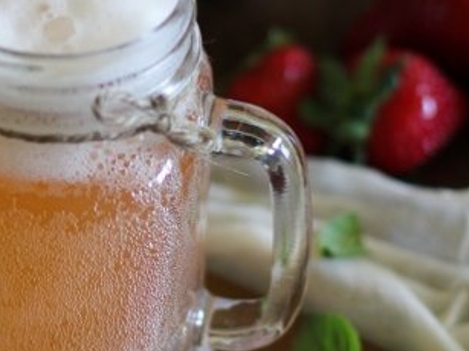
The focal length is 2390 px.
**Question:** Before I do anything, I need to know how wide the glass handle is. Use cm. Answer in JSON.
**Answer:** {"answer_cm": 3.2}

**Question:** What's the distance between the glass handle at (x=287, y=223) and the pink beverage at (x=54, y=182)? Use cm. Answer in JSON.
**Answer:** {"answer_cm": 6.8}

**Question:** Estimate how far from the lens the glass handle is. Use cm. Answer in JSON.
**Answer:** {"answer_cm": 59.5}

